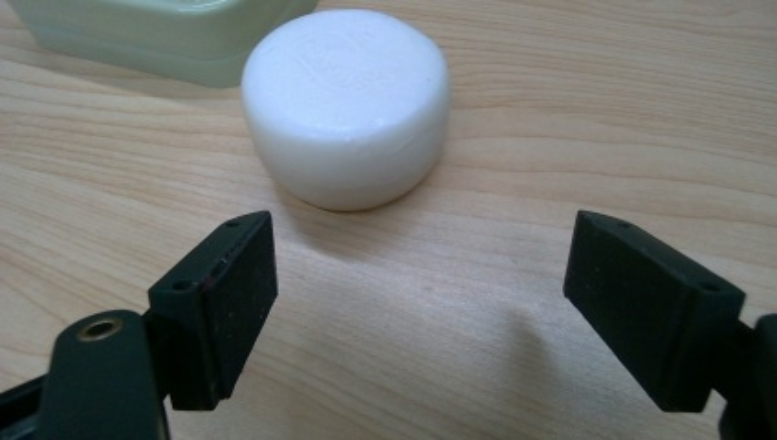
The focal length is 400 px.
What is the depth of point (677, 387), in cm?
6.4
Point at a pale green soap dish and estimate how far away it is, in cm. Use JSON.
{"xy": [187, 41], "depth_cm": 15.2}
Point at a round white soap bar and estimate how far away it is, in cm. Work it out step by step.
Location: (347, 96)
Endpoints: (246, 110), (448, 110)
Size in pixels = 448 − 246 = 202 px
Physical size ≈ 5.9 cm
Distance from the camera = focal length × physical size ÷ size in pixels = 400 × 5.9 ÷ 202 = 11.7 cm
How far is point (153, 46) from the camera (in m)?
0.160
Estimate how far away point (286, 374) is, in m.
0.109
